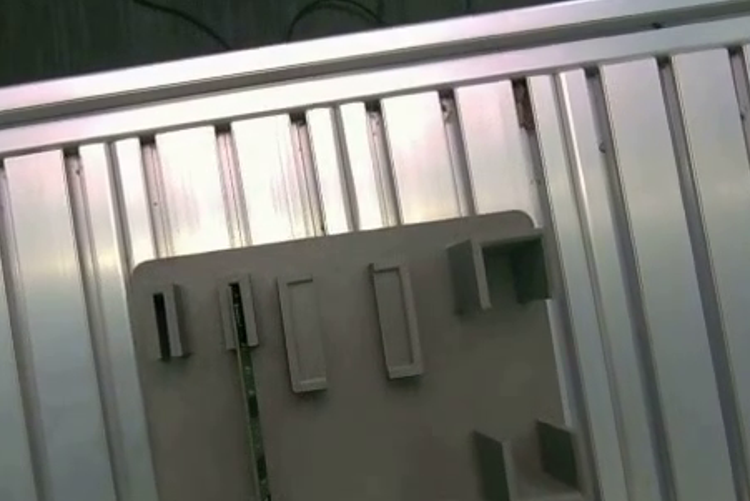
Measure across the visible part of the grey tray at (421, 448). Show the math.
Real size ≈ 20.6 cm
Edge pixels: (156, 478), (561, 419)
Size in pixels = sqrt((561 - 156)^2 + (478 - 419)^2) = 409 px
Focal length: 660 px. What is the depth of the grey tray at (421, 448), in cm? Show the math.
Depth = focal length * real size / size in pixels = 660 * 20.6 / 409 = 33.2 cm
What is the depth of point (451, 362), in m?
0.33
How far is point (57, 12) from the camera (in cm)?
118.8
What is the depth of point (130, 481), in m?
0.34
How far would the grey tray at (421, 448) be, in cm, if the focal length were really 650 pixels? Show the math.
Depth = focal length * real size / size in pixels = 650 * 20.6 / 409 = 32.7 cm
